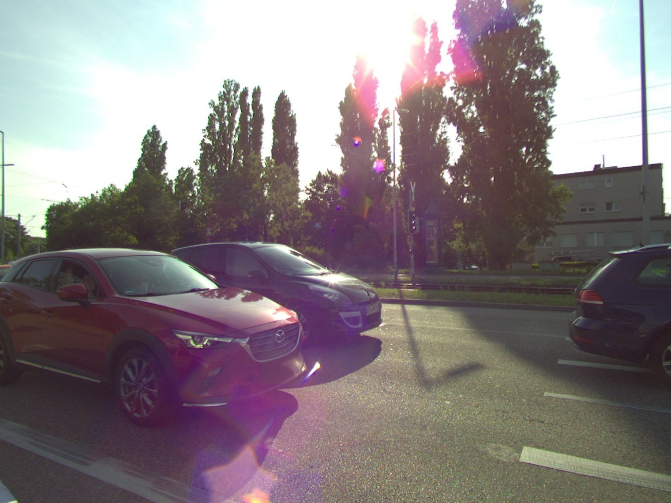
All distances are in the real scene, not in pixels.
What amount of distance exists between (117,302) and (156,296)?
0.82m

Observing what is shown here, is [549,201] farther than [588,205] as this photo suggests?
No

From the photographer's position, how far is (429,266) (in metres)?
33.6

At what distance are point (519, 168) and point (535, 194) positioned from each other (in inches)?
100

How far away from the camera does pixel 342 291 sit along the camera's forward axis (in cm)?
653

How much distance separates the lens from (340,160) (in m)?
52.2

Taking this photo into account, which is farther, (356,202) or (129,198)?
(129,198)

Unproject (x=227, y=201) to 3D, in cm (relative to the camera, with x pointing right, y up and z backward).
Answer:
(-996, 451, -4019)

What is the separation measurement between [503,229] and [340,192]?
802 inches

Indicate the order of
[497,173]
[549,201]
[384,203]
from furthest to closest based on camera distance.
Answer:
1. [384,203]
2. [497,173]
3. [549,201]

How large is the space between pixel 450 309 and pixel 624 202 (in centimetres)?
5587

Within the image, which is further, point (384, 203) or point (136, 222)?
point (384, 203)

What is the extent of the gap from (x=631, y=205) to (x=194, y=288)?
206 ft

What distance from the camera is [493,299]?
10.7 m

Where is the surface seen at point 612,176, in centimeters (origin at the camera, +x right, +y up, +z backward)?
(3433, 904, -5575)

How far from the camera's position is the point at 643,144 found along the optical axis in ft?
34.0

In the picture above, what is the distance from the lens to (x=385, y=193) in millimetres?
55284

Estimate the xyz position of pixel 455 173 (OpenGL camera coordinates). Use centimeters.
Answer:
(1096, 694, -4061)

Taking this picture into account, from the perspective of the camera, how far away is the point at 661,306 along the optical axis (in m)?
4.48

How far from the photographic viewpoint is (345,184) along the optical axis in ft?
167

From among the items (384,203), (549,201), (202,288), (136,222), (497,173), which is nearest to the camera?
(202,288)

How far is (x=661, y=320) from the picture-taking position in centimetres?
447

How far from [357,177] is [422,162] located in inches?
468
